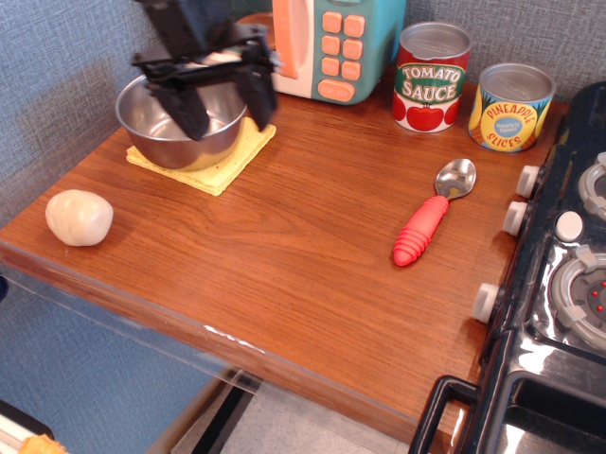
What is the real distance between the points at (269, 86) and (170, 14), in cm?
7.9
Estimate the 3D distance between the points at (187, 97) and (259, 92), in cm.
6.9
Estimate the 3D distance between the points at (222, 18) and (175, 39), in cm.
3.7
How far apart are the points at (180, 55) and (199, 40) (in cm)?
1.9
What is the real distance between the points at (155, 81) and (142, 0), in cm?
6.5
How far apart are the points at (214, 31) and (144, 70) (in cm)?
6.1
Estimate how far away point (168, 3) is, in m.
0.335
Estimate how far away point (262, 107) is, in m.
0.373
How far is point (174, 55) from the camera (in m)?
0.362
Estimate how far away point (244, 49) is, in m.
0.362
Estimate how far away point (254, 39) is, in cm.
34.5
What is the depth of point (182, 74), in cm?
38.6
